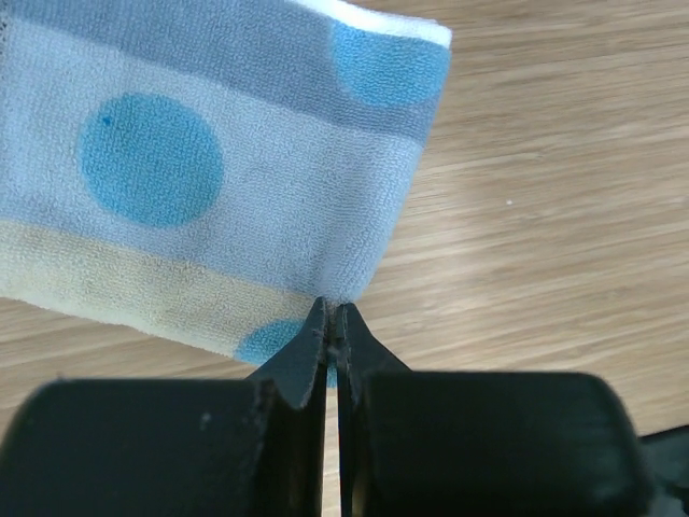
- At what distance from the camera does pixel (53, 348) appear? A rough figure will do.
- Close to 16 centimeters.
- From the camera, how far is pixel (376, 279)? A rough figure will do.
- It's 18 centimeters away.
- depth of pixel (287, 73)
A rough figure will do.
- Roughly 14 centimeters from the viewpoint.
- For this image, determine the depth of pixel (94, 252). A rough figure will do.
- 15 centimeters.
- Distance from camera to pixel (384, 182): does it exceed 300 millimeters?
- no
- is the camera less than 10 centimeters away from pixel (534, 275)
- no
